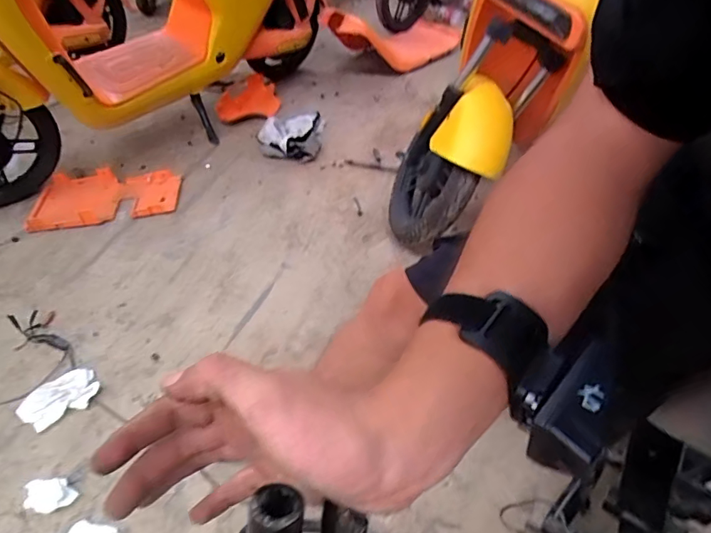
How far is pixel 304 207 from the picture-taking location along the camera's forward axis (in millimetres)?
1360

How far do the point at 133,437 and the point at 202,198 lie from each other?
1260mm

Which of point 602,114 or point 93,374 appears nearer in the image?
point 602,114

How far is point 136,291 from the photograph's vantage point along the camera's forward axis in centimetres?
112.7

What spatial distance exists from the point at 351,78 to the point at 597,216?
195.6 cm

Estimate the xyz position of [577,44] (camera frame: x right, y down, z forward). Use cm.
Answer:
(39.0, -39.0, 86.5)

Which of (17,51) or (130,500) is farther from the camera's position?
(17,51)

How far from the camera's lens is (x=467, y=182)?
1.006 metres

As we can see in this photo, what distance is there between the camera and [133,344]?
3.349ft

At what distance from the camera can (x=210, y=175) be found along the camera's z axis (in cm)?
151.3

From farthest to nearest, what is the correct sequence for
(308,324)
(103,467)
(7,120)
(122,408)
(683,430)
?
1. (7,120)
2. (308,324)
3. (122,408)
4. (683,430)
5. (103,467)

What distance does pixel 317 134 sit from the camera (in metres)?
1.644

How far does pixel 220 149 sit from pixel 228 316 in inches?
30.19

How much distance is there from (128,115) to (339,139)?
666 mm

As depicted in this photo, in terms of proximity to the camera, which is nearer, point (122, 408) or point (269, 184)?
point (122, 408)

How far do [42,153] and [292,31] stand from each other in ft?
3.297

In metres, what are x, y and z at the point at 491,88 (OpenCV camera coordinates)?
(0.290, -0.382, 1.048)

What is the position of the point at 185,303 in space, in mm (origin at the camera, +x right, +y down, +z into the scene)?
(-393, 85, 1093)

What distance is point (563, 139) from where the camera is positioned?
0.294 m

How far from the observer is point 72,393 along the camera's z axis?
918mm

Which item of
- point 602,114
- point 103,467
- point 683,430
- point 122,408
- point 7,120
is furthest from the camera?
point 7,120

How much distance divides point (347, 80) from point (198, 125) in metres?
0.693

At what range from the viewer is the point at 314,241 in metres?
1.259
